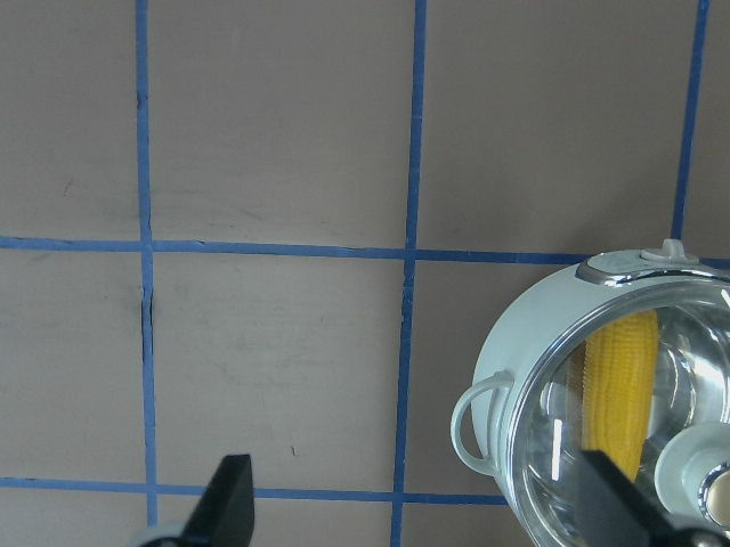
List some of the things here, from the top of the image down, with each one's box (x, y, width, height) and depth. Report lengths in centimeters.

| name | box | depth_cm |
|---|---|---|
| white pot | [451, 240, 279, 306] | 36.3 |
| glass pot lid | [505, 279, 225, 267] | 39.5 |
| yellow corn cob | [582, 310, 76, 171] | 39.4 |

